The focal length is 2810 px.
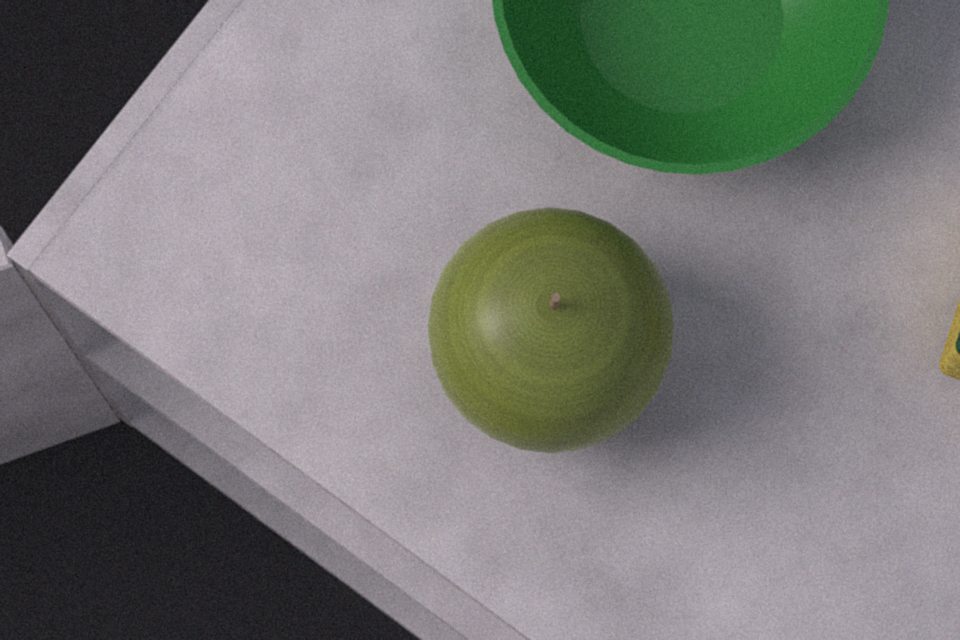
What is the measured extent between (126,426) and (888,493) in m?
0.378

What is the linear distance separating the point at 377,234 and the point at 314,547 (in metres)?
0.270

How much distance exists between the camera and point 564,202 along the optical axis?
0.842m

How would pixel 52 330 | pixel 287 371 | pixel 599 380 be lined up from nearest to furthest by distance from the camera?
pixel 599 380 → pixel 287 371 → pixel 52 330

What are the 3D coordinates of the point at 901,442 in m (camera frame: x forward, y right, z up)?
(0.828, 0.124, -0.036)

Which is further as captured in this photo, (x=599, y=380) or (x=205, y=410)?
(x=205, y=410)

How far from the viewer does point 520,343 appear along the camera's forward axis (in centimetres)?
76.9

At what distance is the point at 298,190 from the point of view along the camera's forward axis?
2.764 ft

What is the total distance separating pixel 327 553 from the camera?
3.551ft

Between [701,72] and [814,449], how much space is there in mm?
119

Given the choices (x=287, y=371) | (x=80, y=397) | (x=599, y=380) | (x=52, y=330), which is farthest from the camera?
(x=80, y=397)

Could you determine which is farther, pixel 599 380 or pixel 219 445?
pixel 219 445

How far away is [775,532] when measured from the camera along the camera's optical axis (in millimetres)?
822

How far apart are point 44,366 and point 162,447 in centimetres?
13.3

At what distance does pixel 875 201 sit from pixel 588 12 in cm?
10.4

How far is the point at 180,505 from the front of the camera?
109.4 centimetres

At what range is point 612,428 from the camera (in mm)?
788

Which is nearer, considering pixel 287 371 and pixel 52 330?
pixel 287 371

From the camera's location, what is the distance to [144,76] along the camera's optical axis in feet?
3.709

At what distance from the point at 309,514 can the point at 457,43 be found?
0.188 m

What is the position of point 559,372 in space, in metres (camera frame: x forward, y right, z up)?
(0.770, 0.022, -0.014)

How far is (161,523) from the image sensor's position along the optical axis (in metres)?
1.092

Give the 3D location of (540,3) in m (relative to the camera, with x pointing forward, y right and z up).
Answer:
(0.841, 0.018, 0.095)
